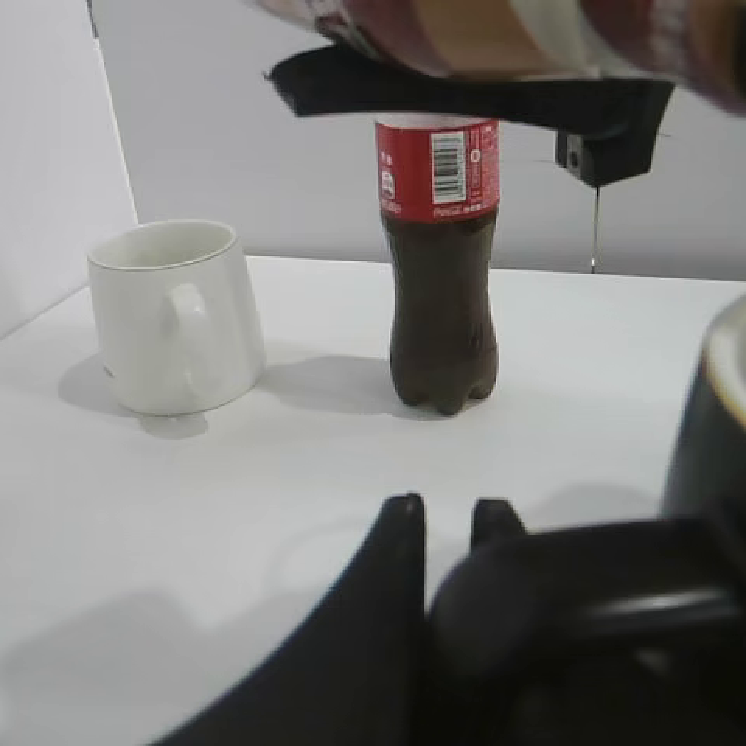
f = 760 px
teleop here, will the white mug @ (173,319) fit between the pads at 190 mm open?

yes

